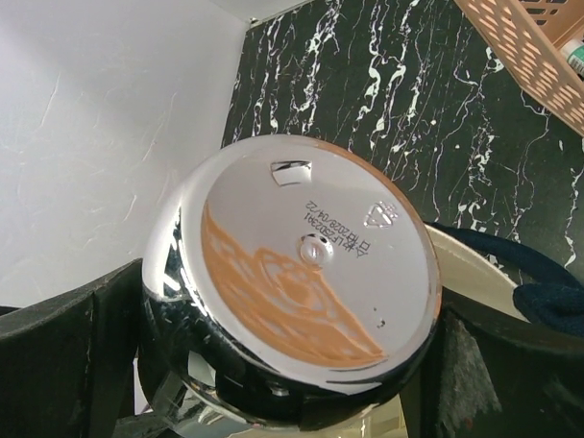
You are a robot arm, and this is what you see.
So how far away from us is the spot at [151, 424] in this picture? Answer: 17.7 centimeters
Which is closer to the camera if you compare the spot at [372, 268] and the spot at [424, 127]? Answer: the spot at [372, 268]
what depth is the spot at [499, 130] at Answer: 41.0 centimeters
What is the depth value of the spot at [253, 296]? Answer: 8.4 centimeters
Does the gap between the lens and the spot at [95, 213] exceed 99 centimeters? Answer: no
Does the spot at [74, 205] sit beyond the 100 centimeters mark from the camera? Answer: no
